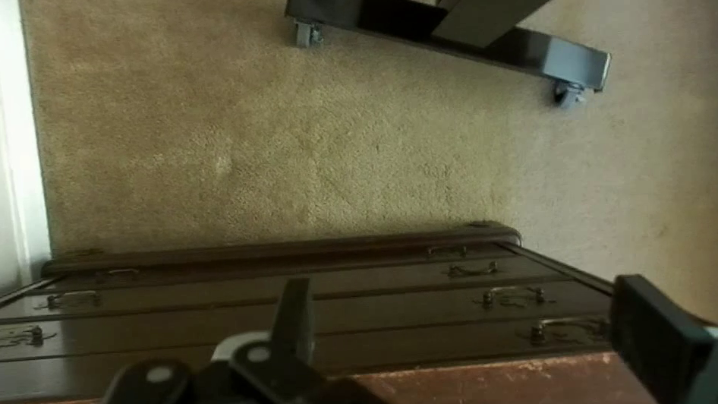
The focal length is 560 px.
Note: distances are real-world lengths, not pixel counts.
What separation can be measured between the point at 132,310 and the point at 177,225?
0.454 m

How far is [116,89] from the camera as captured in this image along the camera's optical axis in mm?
1121

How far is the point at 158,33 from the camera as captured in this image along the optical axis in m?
1.120

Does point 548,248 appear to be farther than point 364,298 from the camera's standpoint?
Yes

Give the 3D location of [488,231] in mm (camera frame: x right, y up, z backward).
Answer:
(264, -62, -1132)

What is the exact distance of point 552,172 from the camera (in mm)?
1207

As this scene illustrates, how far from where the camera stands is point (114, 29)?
1114 millimetres

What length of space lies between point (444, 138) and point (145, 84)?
617 mm

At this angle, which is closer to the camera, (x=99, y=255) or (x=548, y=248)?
(x=99, y=255)

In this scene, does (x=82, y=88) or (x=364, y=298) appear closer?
(x=364, y=298)

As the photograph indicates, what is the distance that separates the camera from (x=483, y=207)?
1.198m

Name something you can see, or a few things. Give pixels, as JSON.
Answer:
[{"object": "uppermost drawer", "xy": [401, 348]}]

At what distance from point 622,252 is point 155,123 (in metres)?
1.035

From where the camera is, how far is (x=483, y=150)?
3.910ft

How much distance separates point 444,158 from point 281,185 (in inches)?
13.72

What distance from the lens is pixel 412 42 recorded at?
108.9 cm

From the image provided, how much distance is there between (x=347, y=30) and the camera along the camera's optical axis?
3.773ft

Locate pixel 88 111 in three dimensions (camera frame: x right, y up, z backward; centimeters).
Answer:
(-53.9, 18.0, -112.1)
